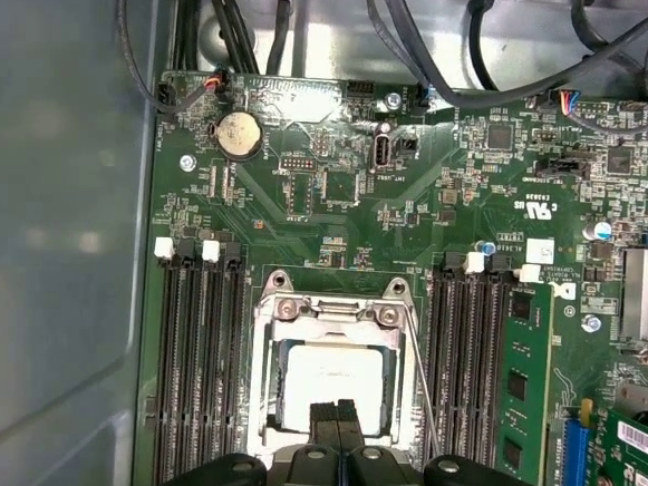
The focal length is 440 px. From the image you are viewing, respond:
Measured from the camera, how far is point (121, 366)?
7.36 inches

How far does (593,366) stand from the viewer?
21.2cm

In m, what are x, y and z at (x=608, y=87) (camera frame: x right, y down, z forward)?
(0.144, -0.079, 0.227)

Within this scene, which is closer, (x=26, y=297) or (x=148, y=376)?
(x=26, y=297)

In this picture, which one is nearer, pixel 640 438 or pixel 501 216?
pixel 640 438

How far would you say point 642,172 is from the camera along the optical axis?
214mm

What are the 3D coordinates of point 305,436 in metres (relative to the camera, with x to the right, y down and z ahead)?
(-0.009, 0.086, 0.197)

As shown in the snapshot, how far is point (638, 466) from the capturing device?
0.173 metres

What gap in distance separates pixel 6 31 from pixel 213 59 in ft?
0.410

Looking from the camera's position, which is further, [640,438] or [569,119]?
[569,119]

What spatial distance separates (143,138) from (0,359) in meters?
0.116

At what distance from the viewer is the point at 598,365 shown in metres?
0.212

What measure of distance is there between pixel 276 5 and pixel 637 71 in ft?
0.582

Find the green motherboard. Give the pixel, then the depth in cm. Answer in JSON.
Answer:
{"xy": [322, 214], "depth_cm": 20.8}

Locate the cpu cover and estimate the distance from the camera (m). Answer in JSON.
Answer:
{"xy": [329, 318], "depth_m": 0.201}

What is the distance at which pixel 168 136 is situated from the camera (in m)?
0.205

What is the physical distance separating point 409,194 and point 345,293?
0.056 metres

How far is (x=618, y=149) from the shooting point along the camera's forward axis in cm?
21.4

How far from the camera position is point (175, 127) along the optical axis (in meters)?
0.205
